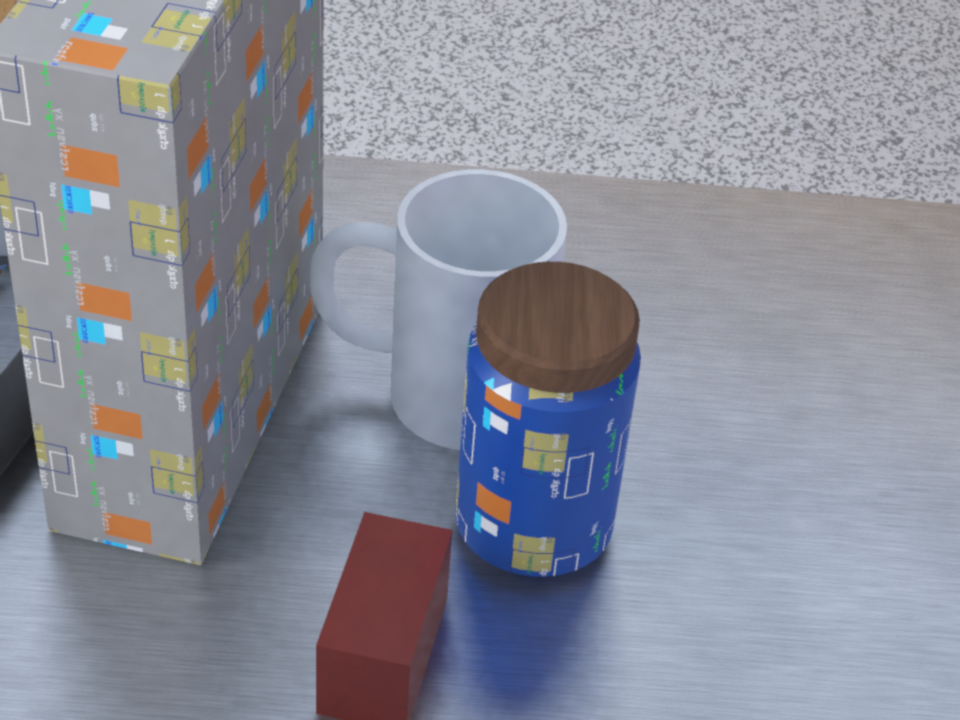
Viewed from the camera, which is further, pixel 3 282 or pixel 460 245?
pixel 3 282

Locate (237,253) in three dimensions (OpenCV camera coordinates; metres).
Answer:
(-0.089, -0.039, 0.683)

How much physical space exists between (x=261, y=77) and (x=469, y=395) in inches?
5.41

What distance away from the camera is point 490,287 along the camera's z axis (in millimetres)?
678

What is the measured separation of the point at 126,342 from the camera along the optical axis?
2.133ft

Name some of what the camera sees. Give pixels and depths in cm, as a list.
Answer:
- block (383, 620): 66.0 cm
- mug (436, 291): 72.4 cm

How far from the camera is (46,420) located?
0.688 metres

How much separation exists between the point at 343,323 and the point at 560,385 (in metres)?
0.156

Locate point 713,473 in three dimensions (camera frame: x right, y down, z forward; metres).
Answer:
(0.097, 0.047, 0.777)

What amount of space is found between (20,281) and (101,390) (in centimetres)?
5.2

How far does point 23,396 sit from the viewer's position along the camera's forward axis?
752 millimetres

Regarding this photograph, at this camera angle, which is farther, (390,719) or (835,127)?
(835,127)

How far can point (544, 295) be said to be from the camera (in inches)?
26.62

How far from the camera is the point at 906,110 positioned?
2030 millimetres

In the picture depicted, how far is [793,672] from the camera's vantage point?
0.704 m

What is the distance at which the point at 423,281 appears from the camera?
0.725 meters

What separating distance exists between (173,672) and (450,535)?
113 mm
